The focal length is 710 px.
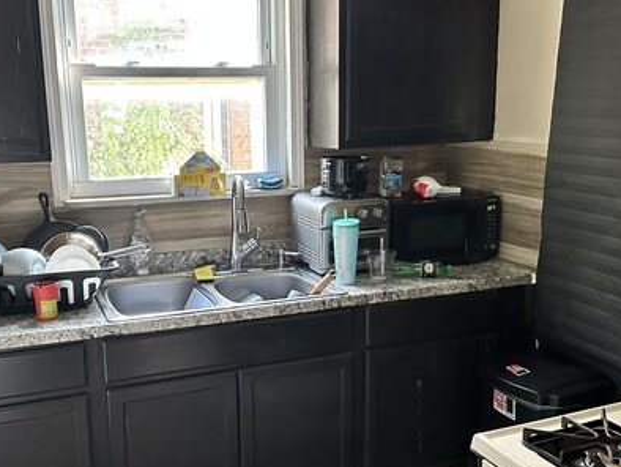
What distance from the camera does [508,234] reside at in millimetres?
2849

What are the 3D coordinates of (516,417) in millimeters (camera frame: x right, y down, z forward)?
(673, 604, 2366)

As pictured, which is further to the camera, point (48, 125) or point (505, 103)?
point (505, 103)

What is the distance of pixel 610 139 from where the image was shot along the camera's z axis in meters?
2.31

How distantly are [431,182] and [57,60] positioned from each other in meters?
1.50

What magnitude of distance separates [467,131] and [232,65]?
0.96 meters

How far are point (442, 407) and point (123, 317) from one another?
1.25 m

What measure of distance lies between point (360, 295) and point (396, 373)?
0.35 m

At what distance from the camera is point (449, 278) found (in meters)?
2.63

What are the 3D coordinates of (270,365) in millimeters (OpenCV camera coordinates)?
(-137, 444, 2375)

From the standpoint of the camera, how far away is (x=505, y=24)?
2.80 meters

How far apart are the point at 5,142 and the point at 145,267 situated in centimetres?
72

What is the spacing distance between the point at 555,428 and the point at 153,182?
1.77 m

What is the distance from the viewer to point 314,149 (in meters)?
2.95

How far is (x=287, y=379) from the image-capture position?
2415 millimetres

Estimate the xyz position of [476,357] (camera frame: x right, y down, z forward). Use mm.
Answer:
(616, 462, 2677)

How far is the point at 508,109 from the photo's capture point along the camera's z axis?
282cm

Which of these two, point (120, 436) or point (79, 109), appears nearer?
point (120, 436)

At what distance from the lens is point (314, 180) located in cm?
299

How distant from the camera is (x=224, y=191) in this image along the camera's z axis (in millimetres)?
2781
